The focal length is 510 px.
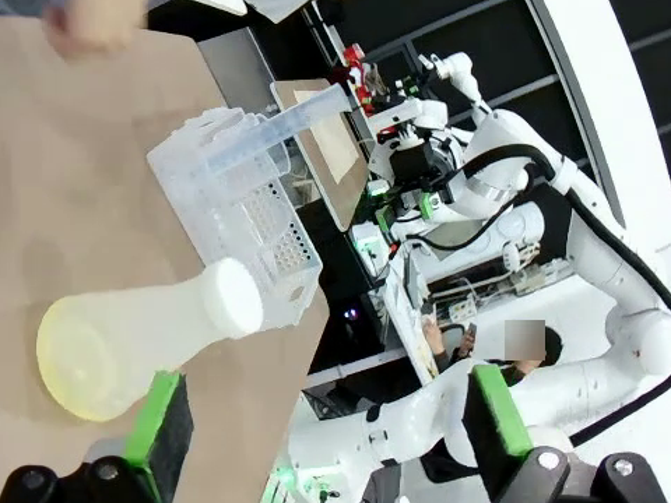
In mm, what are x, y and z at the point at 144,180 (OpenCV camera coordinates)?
(-226, -83, 567)

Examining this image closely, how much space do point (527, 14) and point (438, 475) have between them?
374.2cm

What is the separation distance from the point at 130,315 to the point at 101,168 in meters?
0.241

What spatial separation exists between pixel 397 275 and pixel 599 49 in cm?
308.9

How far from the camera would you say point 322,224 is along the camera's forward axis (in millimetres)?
2032

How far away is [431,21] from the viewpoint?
4.078m

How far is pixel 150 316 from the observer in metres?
0.319

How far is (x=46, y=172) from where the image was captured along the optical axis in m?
0.412

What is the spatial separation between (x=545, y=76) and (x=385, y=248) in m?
3.153

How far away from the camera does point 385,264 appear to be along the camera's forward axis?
2012 mm

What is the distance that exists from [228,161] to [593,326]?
156.23 inches

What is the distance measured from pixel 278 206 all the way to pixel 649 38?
442.7 cm

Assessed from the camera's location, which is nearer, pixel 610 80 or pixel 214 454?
pixel 214 454

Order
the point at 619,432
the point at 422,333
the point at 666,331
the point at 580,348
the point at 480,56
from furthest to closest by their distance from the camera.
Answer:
the point at 480,56
the point at 580,348
the point at 619,432
the point at 422,333
the point at 666,331

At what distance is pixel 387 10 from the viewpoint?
409.3cm

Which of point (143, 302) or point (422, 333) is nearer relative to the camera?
point (143, 302)

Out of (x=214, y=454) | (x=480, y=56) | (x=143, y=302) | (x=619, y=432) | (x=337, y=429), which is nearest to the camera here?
(x=143, y=302)

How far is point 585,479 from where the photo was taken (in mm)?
96

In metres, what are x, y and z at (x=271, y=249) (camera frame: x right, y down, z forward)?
(-0.103, -0.003, 0.816)

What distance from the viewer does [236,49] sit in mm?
4098

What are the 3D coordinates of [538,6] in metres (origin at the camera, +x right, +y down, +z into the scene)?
(1.740, -2.078, 3.717)

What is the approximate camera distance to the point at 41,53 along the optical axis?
450 mm

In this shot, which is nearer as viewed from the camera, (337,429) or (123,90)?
(123,90)
